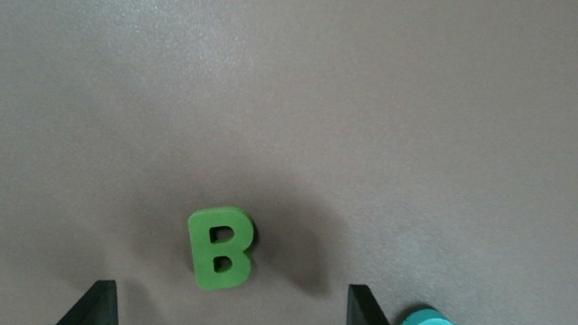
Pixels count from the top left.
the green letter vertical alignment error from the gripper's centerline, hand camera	0.8 inches up
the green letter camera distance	6.3 inches
